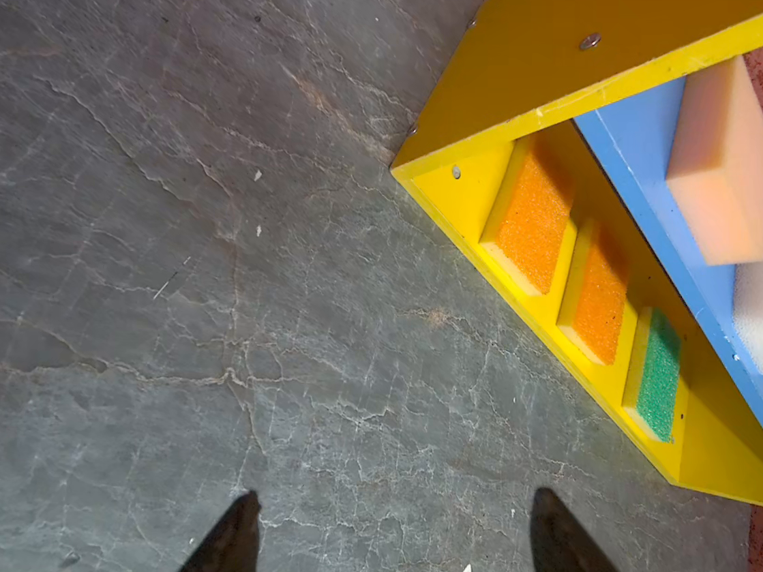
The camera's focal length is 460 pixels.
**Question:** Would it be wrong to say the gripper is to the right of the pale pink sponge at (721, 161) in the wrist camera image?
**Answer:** yes

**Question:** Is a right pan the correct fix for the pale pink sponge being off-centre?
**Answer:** yes

